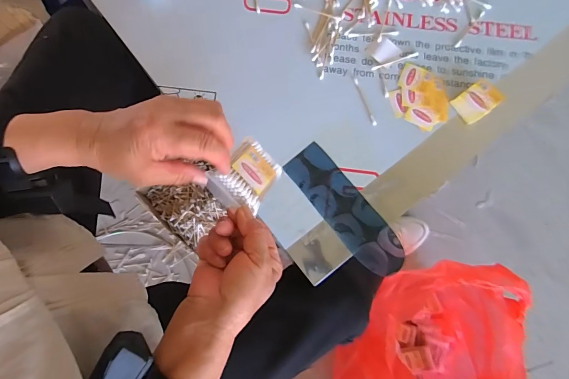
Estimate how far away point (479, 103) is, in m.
0.449
